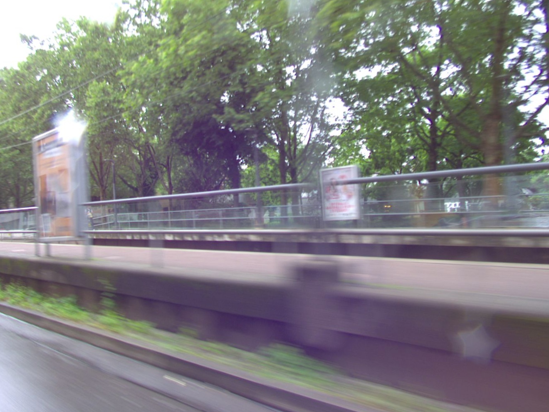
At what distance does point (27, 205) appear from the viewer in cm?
5606

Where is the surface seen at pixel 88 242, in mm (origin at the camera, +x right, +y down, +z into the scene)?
(-2878, 547, 6126)

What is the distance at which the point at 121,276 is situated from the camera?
5.64 m

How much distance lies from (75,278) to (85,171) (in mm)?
1692

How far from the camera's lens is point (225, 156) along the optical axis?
2403 centimetres

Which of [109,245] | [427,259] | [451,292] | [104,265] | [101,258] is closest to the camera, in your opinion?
[451,292]

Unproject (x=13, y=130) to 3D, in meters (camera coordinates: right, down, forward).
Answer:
(-23.56, -6.73, 35.31)

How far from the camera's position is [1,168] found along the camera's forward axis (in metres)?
34.3

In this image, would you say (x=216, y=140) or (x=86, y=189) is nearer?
(x=86, y=189)

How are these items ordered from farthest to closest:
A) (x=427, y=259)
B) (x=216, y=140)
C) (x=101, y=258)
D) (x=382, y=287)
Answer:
(x=216, y=140), (x=427, y=259), (x=101, y=258), (x=382, y=287)

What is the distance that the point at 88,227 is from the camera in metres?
6.17

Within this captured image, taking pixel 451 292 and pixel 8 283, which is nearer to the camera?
pixel 451 292

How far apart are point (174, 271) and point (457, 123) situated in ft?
114

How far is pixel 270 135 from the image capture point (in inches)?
869

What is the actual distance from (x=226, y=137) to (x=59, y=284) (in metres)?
17.8

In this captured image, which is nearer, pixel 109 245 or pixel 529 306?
pixel 529 306

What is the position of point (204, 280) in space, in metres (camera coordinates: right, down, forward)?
(-0.89, 0.91, 5.12)

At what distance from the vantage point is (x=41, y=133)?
28180 millimetres

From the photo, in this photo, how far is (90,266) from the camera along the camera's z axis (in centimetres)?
718

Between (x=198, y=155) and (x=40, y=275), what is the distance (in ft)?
68.0

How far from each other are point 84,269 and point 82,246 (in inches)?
31.8

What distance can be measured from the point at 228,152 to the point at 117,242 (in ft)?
56.7

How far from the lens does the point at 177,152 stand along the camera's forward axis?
22.9m
